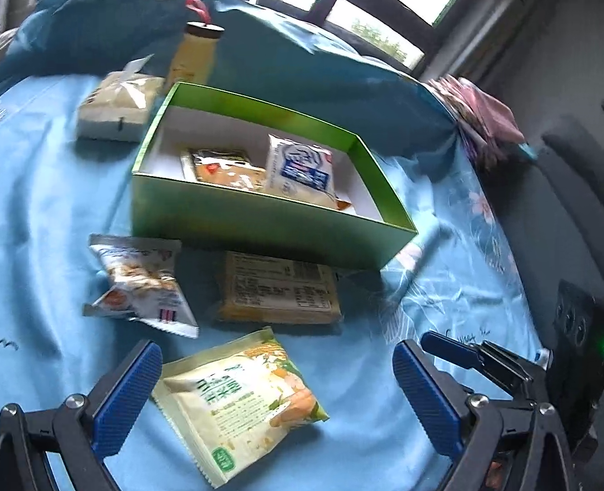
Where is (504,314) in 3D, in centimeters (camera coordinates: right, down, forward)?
(45.4, 14.2, 48.2)

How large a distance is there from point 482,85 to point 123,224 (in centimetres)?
156.9

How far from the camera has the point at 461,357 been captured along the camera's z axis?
0.19 m

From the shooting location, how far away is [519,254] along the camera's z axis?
66.6 cm

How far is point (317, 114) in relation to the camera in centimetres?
53.3

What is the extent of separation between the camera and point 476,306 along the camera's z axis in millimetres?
401

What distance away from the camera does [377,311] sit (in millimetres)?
273

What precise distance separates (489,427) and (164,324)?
0.549ft

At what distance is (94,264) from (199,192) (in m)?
0.10

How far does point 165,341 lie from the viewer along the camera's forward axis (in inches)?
6.39

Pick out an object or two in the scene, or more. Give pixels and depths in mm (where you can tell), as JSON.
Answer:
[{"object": "tan cracker pack", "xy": [280, 289], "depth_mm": 220}, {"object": "yellow drink bottle", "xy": [196, 53], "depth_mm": 334}, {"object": "dark chair", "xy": [583, 221]}, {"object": "green-yellow bag", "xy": [239, 398], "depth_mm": 142}, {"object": "small white pack", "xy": [139, 280], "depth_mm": 143}, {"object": "tissue pack", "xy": [119, 107], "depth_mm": 231}]

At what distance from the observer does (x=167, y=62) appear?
0.39 meters

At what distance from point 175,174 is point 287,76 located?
368 millimetres

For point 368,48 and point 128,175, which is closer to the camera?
point 128,175

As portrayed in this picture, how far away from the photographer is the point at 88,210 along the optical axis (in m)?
0.19

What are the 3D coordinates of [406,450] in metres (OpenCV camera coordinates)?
(0.094, 0.172, 0.179)

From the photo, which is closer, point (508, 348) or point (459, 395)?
point (459, 395)

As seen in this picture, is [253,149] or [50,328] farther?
[253,149]
